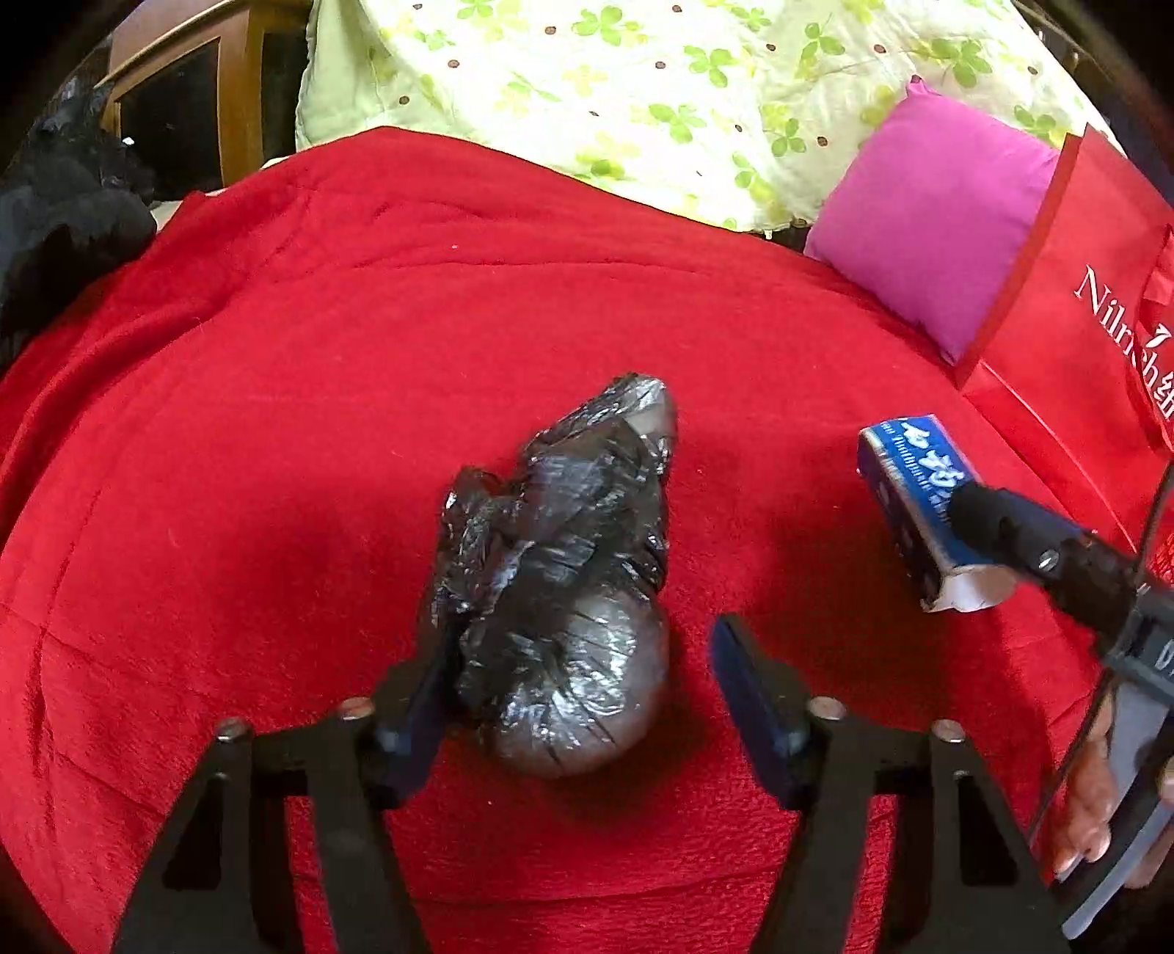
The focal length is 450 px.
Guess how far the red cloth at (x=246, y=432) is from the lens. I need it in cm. about 16.5 cm
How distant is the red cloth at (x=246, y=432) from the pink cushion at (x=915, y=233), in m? about 0.606 m
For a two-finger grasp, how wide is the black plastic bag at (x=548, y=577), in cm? about 5.6 cm
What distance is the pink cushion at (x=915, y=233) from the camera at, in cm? about 32.9 cm
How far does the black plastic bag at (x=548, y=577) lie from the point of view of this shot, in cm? about 9.4 cm
